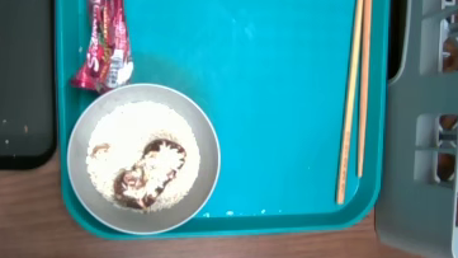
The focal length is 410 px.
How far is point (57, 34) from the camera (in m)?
0.333
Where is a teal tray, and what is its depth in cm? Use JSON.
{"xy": [239, 9], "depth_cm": 37.8}
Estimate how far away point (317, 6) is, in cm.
39.4
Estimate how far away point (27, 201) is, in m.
0.354
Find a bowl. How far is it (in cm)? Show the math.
Pixel: (135, 223)
Opposite edges: (90, 105), (197, 213)
Apparent size = sqrt((197 - 90)^2 + (213 - 105)^2) = 152 px
True size: about 12.2 cm
Depth = focal length * true size / apparent size = 410 * 12.2 / 152 = 32.9 cm
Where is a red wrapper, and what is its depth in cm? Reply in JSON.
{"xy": [107, 70], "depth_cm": 31.9}
